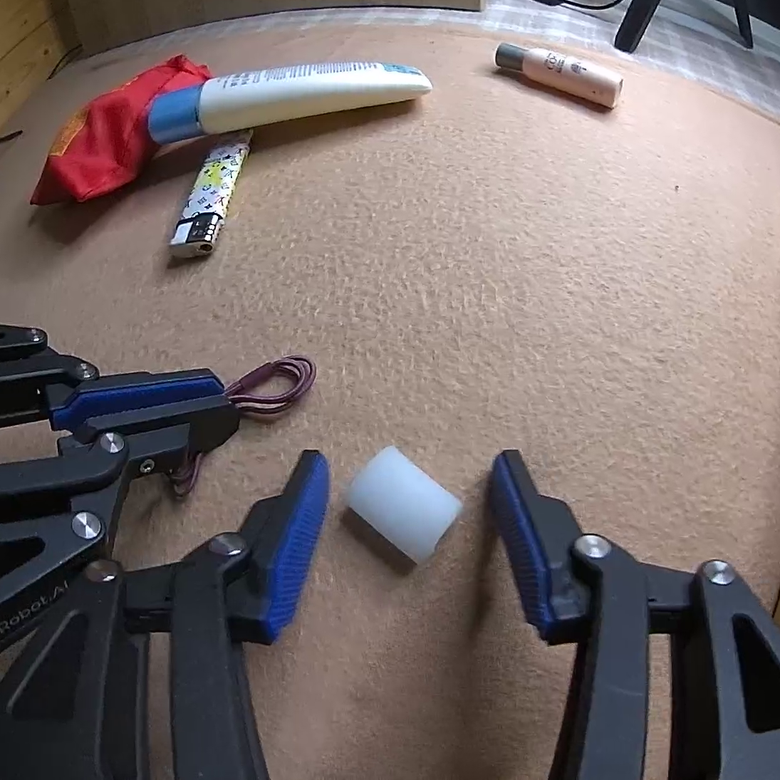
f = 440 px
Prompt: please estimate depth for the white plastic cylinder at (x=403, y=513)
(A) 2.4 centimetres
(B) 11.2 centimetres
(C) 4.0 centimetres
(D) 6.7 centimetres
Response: B

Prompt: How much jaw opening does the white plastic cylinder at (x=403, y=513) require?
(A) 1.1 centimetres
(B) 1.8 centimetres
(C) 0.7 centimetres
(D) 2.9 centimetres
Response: D

